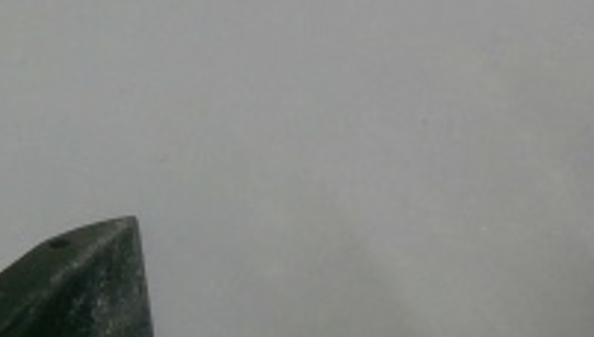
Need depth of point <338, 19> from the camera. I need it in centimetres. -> It's roughly 16.1 centimetres from the lens.
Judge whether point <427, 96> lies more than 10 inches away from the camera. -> no
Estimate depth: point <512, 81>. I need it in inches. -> Depth: 5.6 inches.
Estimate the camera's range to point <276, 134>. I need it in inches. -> Somewhere near 5.9 inches.
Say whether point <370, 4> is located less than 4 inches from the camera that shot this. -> no
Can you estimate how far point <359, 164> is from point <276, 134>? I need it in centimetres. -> About 2.1 centimetres.
